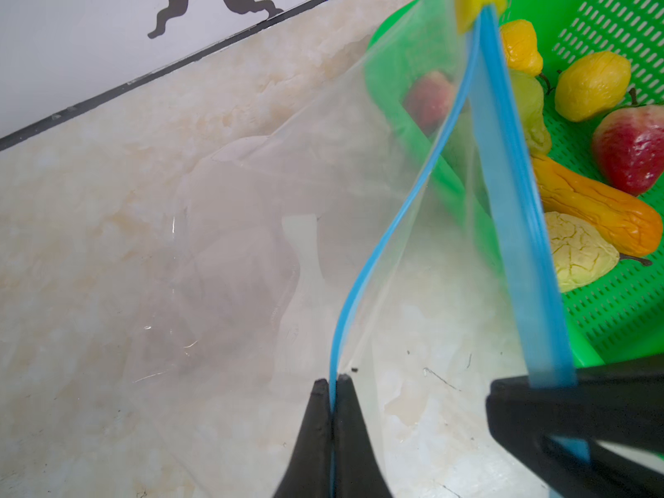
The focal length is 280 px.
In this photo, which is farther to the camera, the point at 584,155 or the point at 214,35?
the point at 214,35

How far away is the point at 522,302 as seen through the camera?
0.086 meters

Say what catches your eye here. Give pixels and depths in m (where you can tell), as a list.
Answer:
- yellow slider (474, 13)
- worktop (55, 280): 0.331 m

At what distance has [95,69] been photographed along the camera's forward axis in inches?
15.40

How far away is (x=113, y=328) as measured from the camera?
12.15 inches

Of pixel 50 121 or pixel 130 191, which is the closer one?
pixel 130 191

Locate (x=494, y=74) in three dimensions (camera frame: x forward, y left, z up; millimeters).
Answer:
(79, -47, 47)

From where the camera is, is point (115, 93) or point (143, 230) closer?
point (143, 230)

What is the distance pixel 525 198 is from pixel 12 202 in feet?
1.864

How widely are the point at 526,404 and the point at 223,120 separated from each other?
398 millimetres

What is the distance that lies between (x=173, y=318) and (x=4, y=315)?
8.55 inches

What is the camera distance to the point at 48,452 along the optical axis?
0.285 m

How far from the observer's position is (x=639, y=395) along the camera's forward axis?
2.64 inches

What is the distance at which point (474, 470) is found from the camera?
0.796 ft

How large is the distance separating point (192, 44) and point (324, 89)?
0.767ft

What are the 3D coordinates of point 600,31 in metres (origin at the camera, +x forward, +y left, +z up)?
(0.269, -0.267, 0.203)

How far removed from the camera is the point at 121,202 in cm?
34.8

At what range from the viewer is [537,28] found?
29.7 cm
